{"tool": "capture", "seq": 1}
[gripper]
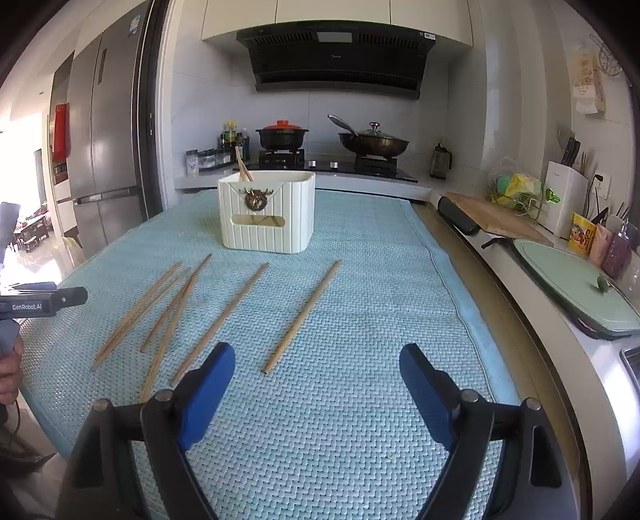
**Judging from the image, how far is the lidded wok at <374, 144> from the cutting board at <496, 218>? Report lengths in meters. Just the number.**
0.608

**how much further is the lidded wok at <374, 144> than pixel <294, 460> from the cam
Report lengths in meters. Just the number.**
0.723

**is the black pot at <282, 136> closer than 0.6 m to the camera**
no

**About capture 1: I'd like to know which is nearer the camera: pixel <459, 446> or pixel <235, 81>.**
pixel <459, 446>

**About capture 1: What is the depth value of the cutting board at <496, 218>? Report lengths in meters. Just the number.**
0.442

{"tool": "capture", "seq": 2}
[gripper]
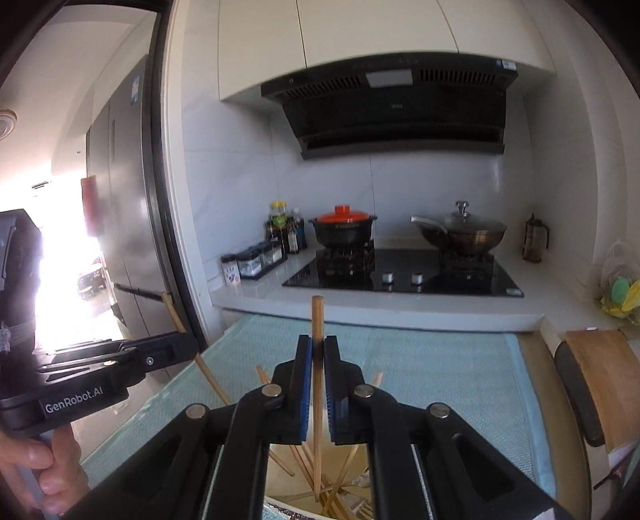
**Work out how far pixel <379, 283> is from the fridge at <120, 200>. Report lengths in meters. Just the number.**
1.129

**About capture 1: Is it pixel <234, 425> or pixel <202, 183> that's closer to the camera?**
pixel <234, 425>

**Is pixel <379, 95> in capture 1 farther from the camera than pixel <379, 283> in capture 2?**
yes

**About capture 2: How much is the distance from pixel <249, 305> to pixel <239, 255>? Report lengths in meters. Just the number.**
0.200

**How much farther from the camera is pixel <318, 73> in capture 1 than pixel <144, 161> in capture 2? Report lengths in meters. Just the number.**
0.290

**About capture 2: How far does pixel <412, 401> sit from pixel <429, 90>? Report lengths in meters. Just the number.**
0.936

